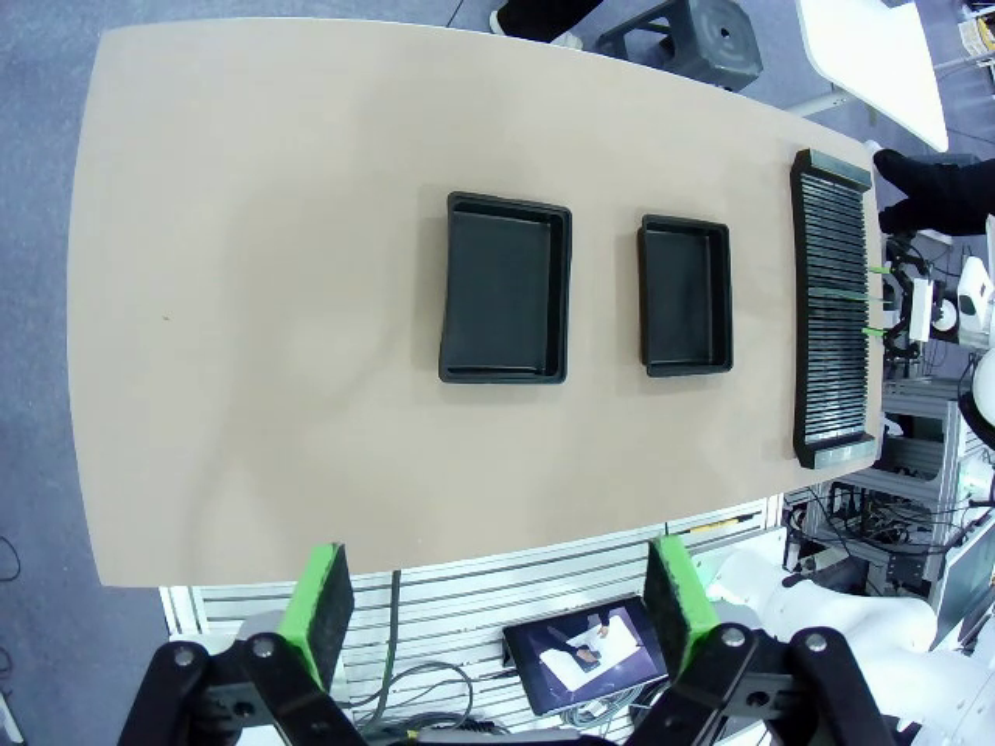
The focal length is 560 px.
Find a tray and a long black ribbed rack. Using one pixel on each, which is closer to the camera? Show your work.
Tray: at (509, 244), depth ~ 58.8 cm
Long black ribbed rack: at (827, 185), depth ~ 74.1 cm
Comparison: 58.8 < 74.1
Closer: tray
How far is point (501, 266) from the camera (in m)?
0.59
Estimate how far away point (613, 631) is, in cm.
79.3
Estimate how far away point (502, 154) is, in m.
0.58
